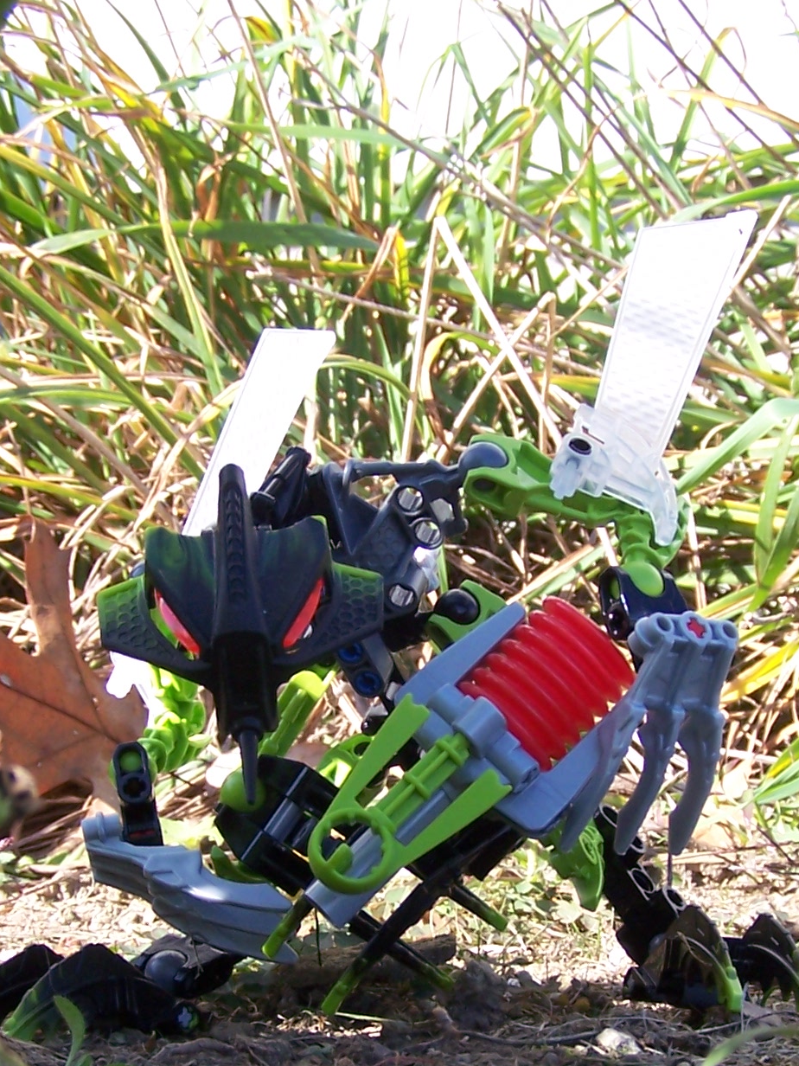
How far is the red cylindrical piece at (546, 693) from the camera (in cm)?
53.0
